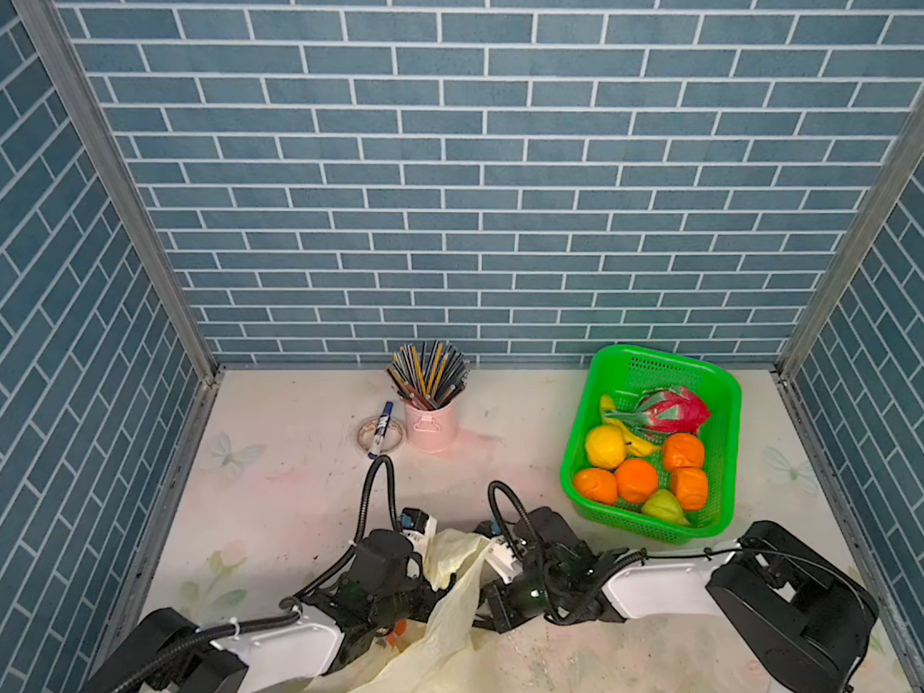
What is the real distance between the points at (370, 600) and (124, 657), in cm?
27.8
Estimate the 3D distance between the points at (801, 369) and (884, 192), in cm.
38.6
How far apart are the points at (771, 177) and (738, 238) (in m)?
0.110
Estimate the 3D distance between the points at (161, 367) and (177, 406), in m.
0.092
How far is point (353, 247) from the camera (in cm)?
105.7
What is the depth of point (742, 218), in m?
1.018
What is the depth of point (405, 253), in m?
1.071
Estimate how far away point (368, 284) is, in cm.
112.1
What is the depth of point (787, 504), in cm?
104.6
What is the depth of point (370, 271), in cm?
109.9
